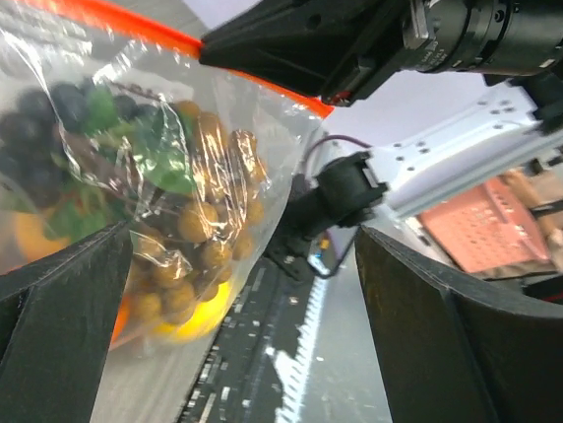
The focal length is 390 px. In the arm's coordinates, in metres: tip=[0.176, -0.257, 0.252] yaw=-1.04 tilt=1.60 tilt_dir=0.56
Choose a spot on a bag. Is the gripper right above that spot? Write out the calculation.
Bag: at (108, 127)
Where the gripper would land: (47, 373)
Offset right in the image ~ -0.051 m (measured parallel to the ground, though from here the point appears right of the landing spot)
Offset up in the image ~ 0.080 m
Image right, in the arm's axes = (cos(yaw), sin(yaw)) = (cos(-1.04), sin(-1.04)) = (0.506, -0.862)
Image up, in the arm's axes = (-sin(yaw), cos(yaw)) = (0.862, 0.506)
Move = offset right * image right + offset up * image up = -0.051 * (0.506, -0.862) + 0.080 * (0.862, 0.506) = (0.043, 0.084) m
New position = tip + move = (0.176, -0.257) + (0.043, 0.084) = (0.219, -0.173) m
Distance to move = sqrt(0.043**2 + 0.084**2) = 0.094 m
Lined up (within 0.02 m)? 0.094 >= 0.02, so no
